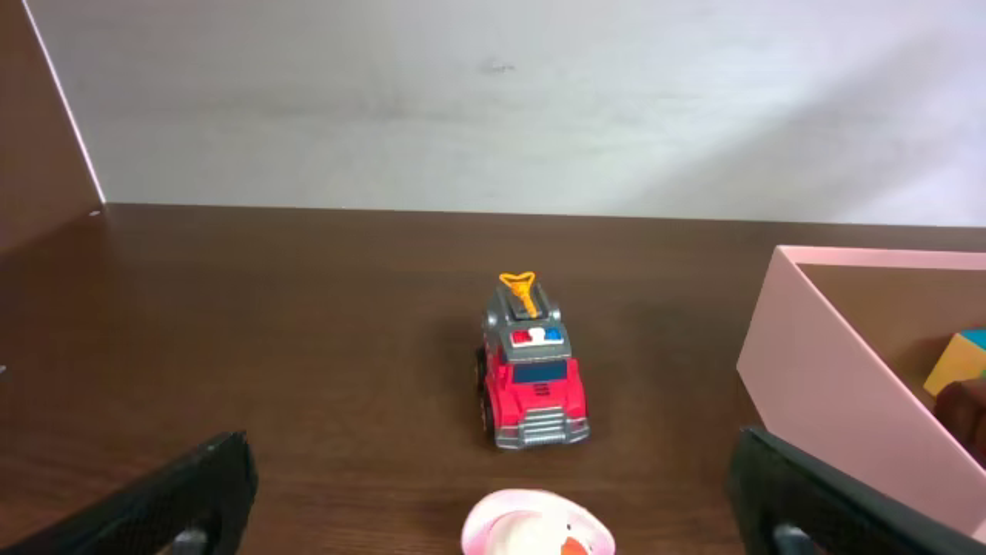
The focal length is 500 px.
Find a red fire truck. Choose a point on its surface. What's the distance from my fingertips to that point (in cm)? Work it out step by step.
Where the fingertips would meet: at (490, 455), depth ≈ 9.5 cm
Red fire truck: at (529, 383), depth ≈ 29.8 cm
Ahead = object depth - fingertip depth = 29.8 - 9.5 = 20.3 cm
Right of the fingertips ≈ 2.1 cm
Down from the fingertips ≈ 2.8 cm
Straight-line distance = √(ahead² + right² + down²) = √(20.3² + 2.1² + 2.8²) = 20.6 cm
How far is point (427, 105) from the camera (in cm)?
57.0
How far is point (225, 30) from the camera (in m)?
0.550
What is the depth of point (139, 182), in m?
0.640
